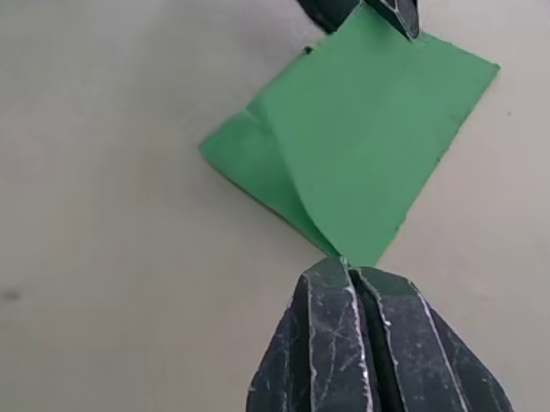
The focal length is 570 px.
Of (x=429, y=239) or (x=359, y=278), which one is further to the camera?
(x=429, y=239)

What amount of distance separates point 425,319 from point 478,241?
5.60 inches

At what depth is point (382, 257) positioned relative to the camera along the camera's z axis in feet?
0.622

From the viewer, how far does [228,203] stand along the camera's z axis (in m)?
0.185

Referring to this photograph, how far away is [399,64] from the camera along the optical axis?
8.92 inches

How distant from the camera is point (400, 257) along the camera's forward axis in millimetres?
191

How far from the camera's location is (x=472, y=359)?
68 mm

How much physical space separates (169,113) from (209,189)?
33 millimetres

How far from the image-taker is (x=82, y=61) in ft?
0.658

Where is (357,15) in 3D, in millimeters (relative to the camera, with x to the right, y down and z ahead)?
(31, -70, 208)

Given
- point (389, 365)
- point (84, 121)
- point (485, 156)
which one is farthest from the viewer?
point (485, 156)

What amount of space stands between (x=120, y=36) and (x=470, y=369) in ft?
0.603

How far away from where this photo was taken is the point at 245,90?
21.3 centimetres

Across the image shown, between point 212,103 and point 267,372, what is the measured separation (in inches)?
5.91

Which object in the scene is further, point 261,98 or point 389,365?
point 261,98

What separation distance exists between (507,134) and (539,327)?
0.088 metres

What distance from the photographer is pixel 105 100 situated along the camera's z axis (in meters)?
0.194

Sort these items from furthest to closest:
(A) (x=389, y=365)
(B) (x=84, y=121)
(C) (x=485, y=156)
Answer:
(C) (x=485, y=156), (B) (x=84, y=121), (A) (x=389, y=365)

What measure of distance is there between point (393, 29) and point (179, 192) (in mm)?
104

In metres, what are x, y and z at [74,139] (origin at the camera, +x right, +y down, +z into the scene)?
(-0.064, -0.021, 0.184)

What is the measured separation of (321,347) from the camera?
0.067m

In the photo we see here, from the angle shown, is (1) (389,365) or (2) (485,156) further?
(2) (485,156)

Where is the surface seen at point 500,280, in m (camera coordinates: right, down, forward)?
(0.081, 0.027, 0.197)
